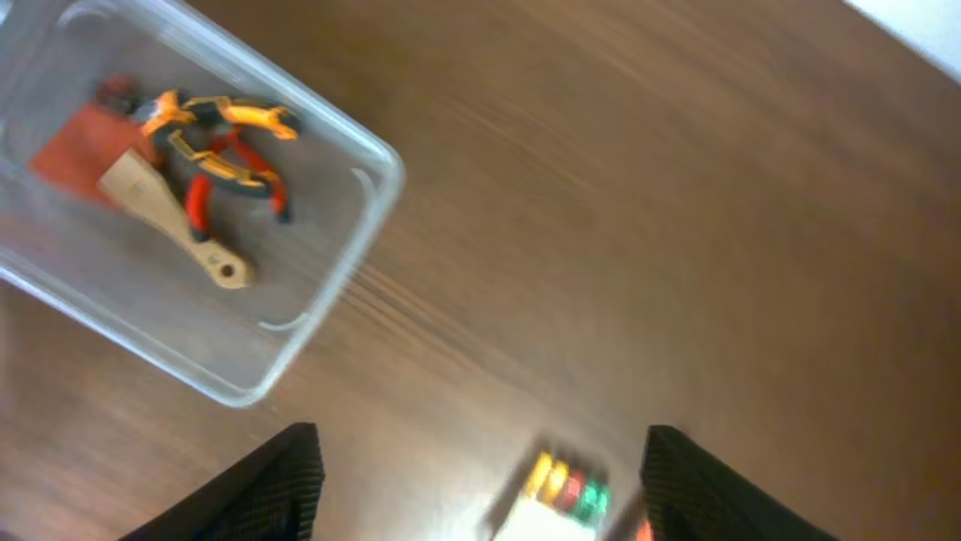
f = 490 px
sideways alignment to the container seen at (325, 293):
left: 0.12 metres
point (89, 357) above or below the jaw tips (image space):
above
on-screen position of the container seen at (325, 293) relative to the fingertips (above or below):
above
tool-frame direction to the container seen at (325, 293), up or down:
down
